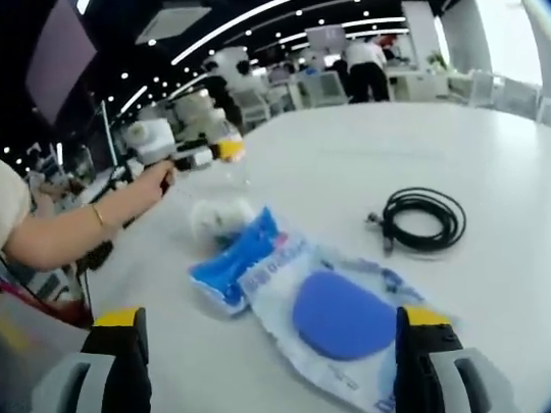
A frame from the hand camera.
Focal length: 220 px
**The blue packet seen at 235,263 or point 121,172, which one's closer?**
blue packet seen at 235,263

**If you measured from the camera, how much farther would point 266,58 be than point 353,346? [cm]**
281.2

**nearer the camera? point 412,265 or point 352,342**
point 352,342

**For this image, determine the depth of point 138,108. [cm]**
409.4

